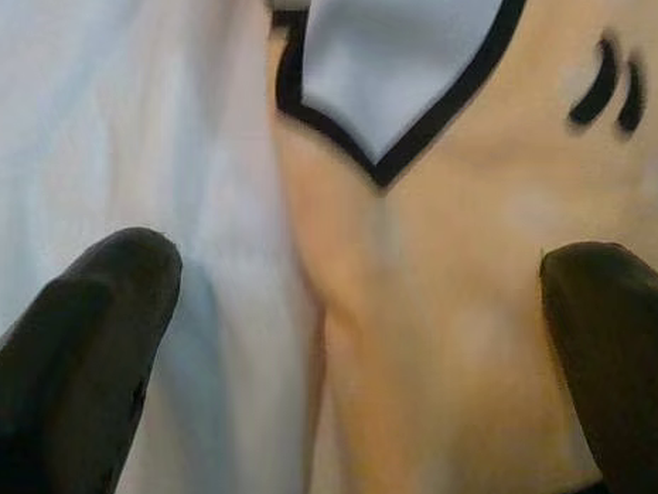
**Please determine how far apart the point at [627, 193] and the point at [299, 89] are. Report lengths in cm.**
around 6.5 centimetres

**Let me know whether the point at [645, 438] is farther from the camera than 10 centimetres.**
no

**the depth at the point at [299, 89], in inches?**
around 4.1 inches

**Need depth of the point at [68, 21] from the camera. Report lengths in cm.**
around 14.5 centimetres

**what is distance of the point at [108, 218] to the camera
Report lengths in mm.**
around 116 millimetres

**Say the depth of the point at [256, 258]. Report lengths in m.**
around 0.111 metres

